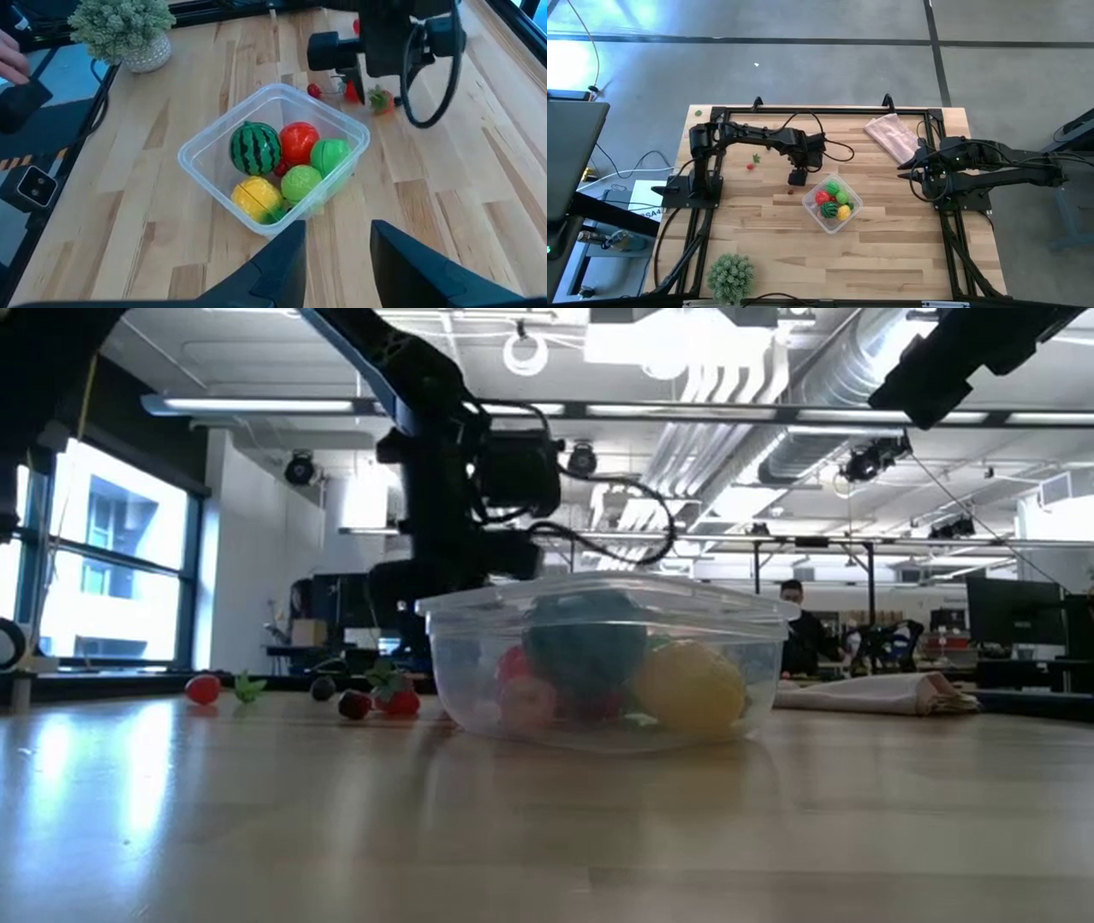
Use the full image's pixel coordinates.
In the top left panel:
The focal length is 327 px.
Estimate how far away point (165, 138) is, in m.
0.499
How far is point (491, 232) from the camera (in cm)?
35.1
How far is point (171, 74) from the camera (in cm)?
60.7
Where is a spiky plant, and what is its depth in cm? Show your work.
Position in the image: (123, 28)
Edges: (72, 32), (165, 32)
Size in pixels = 165 - 72 = 93 px
Actual size ≈ 15.1 cm
Distance = focal length × actual size / size in pixels = 327 × 15.1 / 93 = 53.1 cm
